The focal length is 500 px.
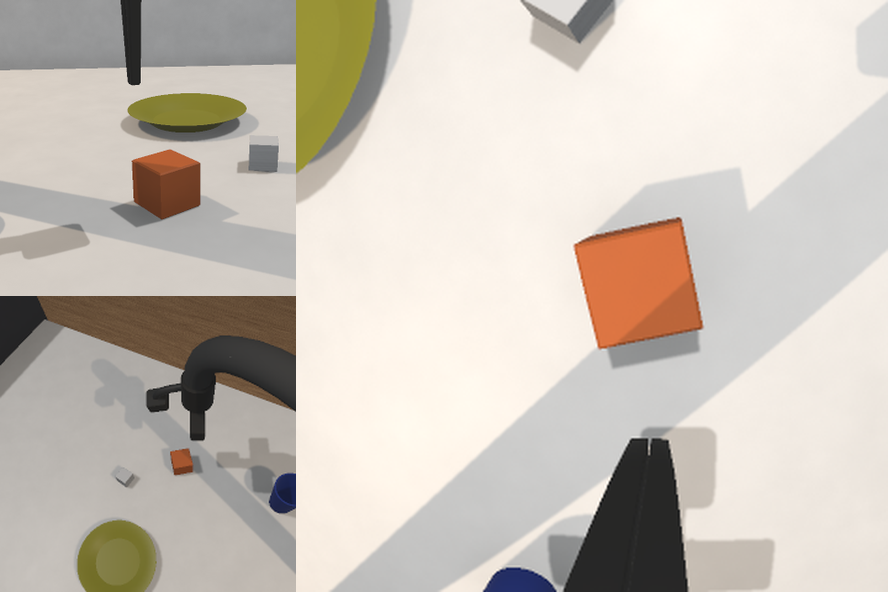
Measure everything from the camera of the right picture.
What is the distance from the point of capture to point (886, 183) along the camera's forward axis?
0.220m

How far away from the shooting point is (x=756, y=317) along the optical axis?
24.6 centimetres

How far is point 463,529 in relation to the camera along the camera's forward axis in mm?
305

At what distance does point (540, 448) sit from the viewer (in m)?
0.281

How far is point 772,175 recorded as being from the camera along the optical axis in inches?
9.06

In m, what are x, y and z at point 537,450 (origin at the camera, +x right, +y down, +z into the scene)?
(-0.034, 0.089, 0.282)

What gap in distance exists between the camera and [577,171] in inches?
9.67

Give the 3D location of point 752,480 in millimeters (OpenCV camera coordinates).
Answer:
(90, 109, 266)

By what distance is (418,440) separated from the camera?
0.967 ft

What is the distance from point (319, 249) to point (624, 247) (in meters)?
0.200

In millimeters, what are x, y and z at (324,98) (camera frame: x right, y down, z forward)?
(-162, -113, 252)

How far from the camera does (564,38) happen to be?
23.3cm

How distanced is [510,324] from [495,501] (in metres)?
0.117

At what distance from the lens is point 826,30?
0.210 meters
